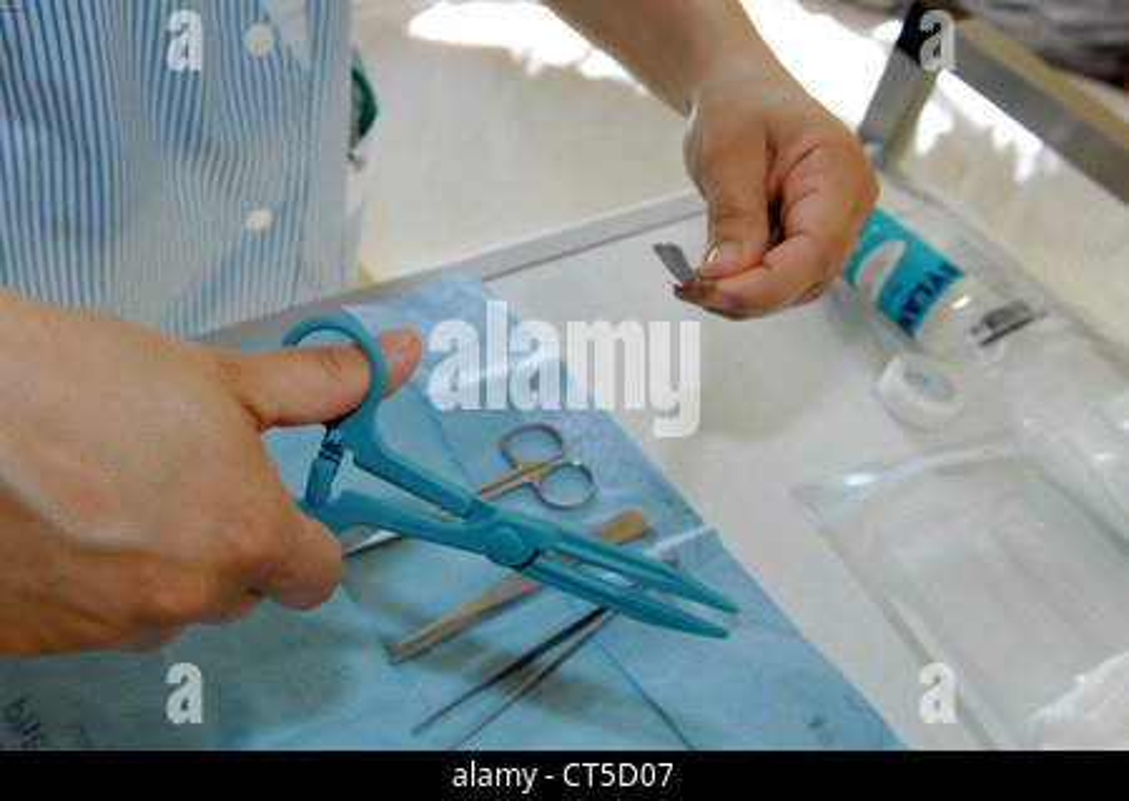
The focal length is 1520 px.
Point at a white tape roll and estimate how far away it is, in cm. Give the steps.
Position in the image: (922, 392)
Edges: (884, 370), (959, 413)
Span in pixels = √((959 − 884)² + (413 − 370)²) = 86 px
Real span ≈ 4.0 cm
Depth = focal length × real span / span in pixels = 1520 × 4.0 / 86 = 70.7 cm
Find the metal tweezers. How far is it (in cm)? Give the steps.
Position in the image: (505, 593)
Edges: (392, 659), (646, 518)
Span in pixels = √((646 − 392)² + (659 − 518)²) = 291 px
Real span ≈ 11.1 cm
Depth = focal length × real span / span in pixels = 1520 × 11.1 / 291 = 58.0 cm
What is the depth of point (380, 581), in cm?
59.3
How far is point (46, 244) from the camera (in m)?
0.613
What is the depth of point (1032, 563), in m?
0.647
